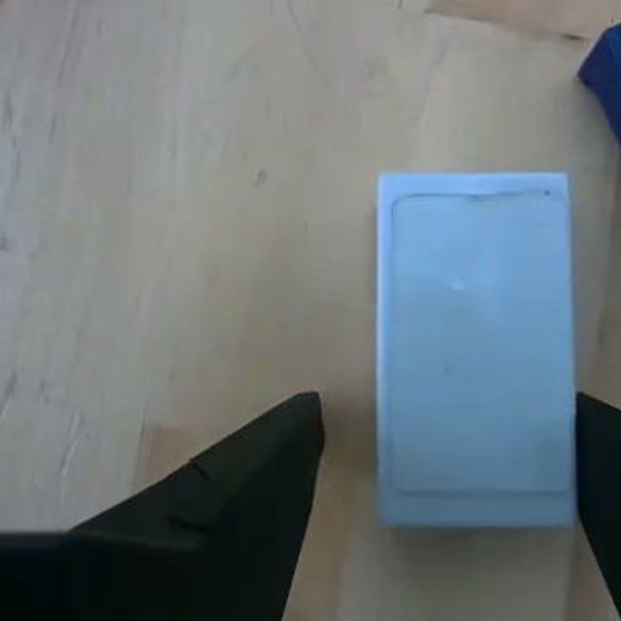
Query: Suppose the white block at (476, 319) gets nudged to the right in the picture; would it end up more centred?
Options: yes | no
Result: no
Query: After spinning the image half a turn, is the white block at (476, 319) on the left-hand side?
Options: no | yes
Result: yes
